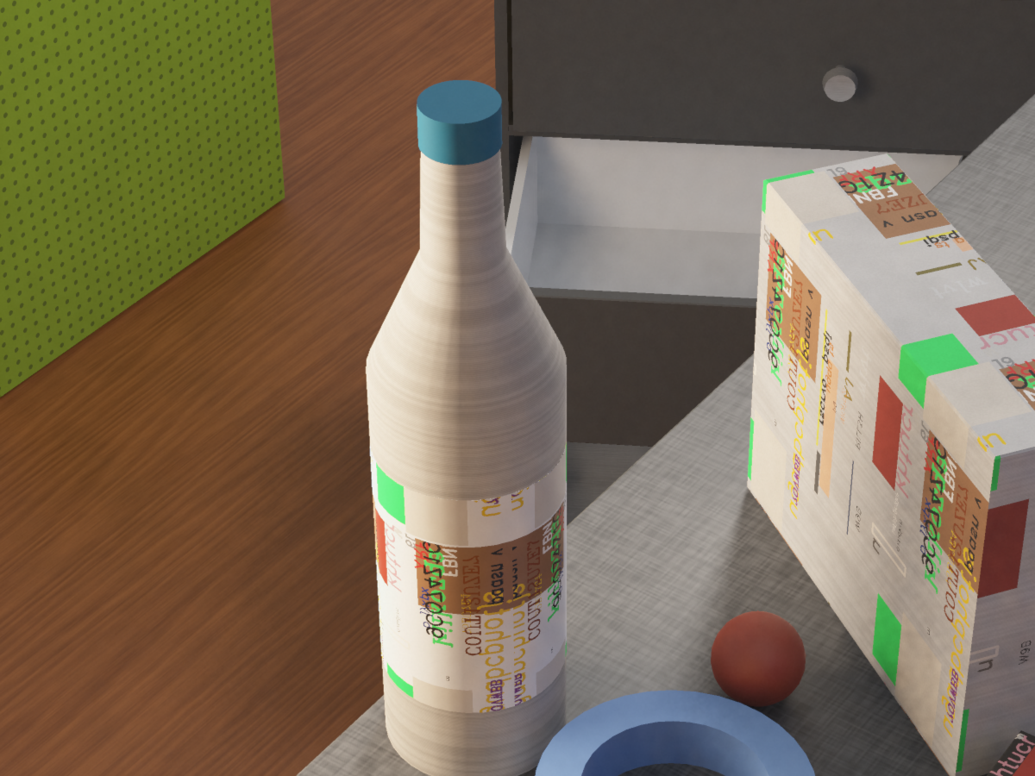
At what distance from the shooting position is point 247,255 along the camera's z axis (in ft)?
9.450

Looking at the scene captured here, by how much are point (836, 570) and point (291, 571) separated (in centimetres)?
135.1

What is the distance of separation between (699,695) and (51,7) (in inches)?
62.99

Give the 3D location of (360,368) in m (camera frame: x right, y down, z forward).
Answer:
(-0.159, -0.020, 2.716)

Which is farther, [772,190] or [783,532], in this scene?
[783,532]

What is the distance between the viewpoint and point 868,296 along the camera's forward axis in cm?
107.5

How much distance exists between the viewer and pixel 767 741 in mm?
1081

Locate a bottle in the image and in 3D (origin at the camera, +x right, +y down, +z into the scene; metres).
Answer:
(468,471), at (-0.018, 0.031, 0.998)

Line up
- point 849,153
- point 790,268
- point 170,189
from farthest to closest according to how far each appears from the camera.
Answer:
1. point 170,189
2. point 849,153
3. point 790,268

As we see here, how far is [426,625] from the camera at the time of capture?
1.050 m

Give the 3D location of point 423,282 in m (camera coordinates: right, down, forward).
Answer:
(-0.034, -0.039, 0.979)

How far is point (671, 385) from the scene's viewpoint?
6.759ft

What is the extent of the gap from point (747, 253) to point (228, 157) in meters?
0.754

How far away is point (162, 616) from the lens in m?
2.420

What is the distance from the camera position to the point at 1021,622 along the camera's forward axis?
41.34 inches

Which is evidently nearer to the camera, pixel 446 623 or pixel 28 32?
pixel 446 623

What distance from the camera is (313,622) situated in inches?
94.93

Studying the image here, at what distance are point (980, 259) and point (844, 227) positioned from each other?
58 millimetres
